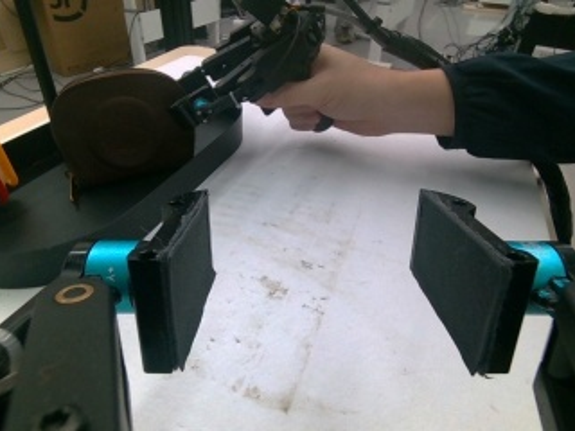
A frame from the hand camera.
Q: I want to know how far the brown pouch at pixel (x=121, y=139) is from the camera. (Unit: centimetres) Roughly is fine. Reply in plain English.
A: Looking through the camera, the brown pouch at pixel (x=121, y=139) is about 31 cm away.
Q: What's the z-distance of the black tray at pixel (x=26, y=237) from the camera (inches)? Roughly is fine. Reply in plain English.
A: The black tray at pixel (x=26, y=237) has a depth from the camera of 11 in.
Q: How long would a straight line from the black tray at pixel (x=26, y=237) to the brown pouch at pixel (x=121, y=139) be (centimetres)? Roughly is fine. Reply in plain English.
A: The distance of the black tray at pixel (x=26, y=237) from the brown pouch at pixel (x=121, y=139) is about 10 cm.
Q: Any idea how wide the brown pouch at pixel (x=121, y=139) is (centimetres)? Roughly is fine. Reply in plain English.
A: The width across the brown pouch at pixel (x=121, y=139) works out to 9 cm.
